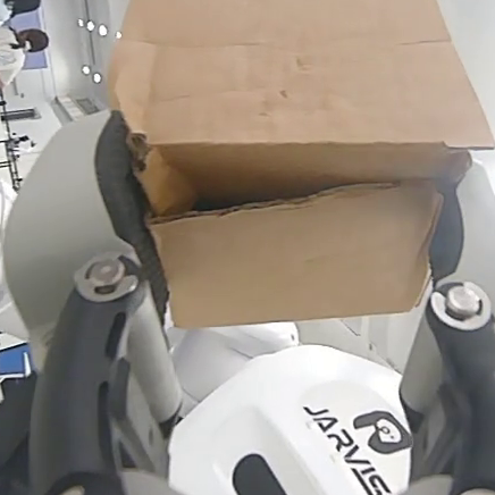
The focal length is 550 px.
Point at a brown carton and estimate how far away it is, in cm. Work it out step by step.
Location: (300, 107)
Edge pixels: (134, 145), (486, 123)
Size in the image = √((486 - 134)² + (145 - 123)²) = 353 px
Physical size ≈ 7.2 cm
Depth = focal length · physical size / size in the image = 550 · 7.2 / 353 = 11.2 cm
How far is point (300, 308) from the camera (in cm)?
14.2
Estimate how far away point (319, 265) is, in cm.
13.0
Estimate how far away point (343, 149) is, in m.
0.108
